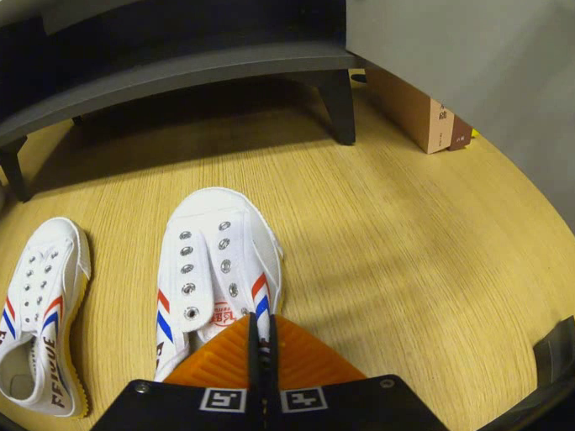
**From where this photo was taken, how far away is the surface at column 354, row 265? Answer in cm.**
The depth is 22.7 centimeters.

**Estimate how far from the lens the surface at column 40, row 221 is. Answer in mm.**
I'd estimate 250 millimeters.

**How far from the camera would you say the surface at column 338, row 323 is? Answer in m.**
Its depth is about 0.193 meters.

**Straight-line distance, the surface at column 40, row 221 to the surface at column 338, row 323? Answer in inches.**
Roughly 15.2 inches.

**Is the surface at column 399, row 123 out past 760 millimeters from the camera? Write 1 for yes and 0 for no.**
0

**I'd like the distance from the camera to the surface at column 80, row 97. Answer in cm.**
I'd say 18.1 centimeters.

